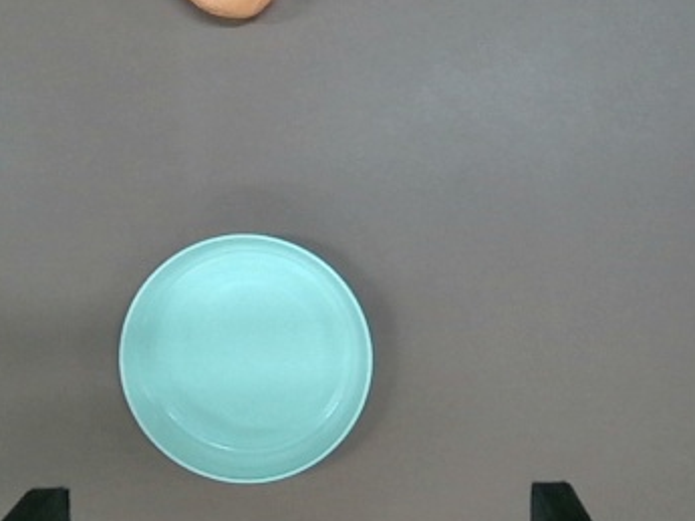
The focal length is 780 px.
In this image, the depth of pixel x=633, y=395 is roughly 0.644 m.
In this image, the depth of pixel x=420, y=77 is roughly 0.619 m.
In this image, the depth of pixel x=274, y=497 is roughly 0.657 m.
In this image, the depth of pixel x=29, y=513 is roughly 0.126 m.
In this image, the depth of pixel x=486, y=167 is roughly 0.626 m.
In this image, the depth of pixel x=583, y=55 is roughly 0.616 m.
